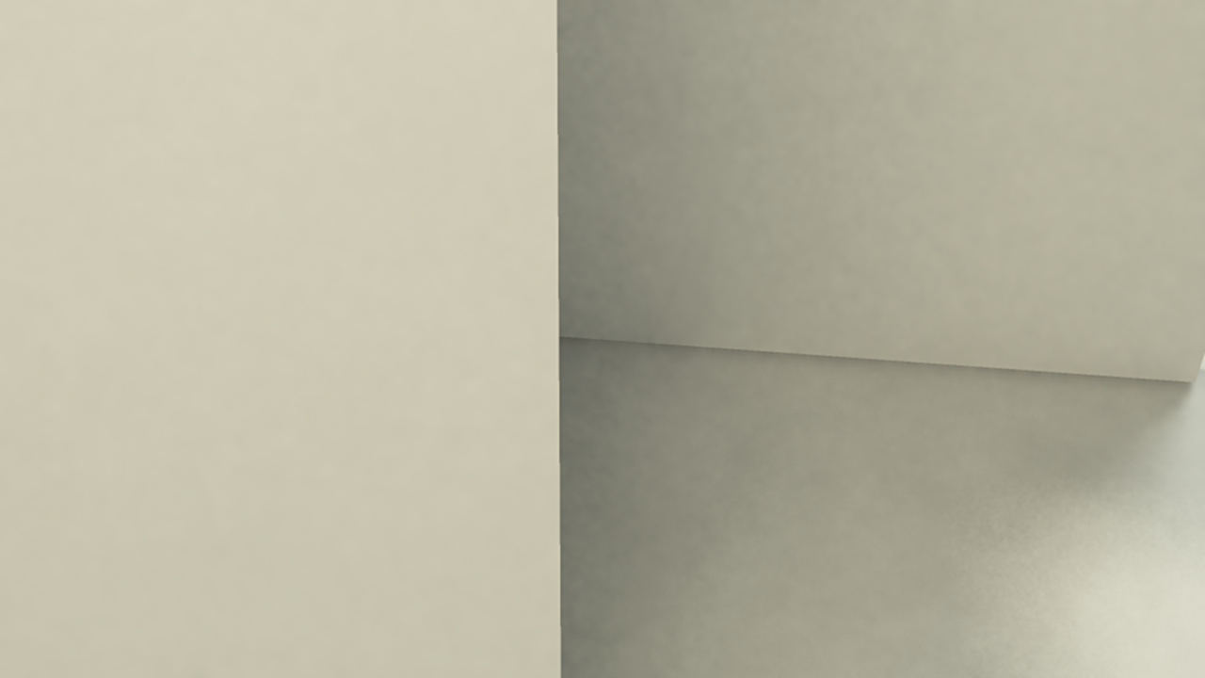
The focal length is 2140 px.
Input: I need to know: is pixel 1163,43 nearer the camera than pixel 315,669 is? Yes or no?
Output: No.
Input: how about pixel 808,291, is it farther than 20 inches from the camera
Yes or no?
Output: Yes.
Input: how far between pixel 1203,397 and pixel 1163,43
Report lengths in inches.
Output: 8.6
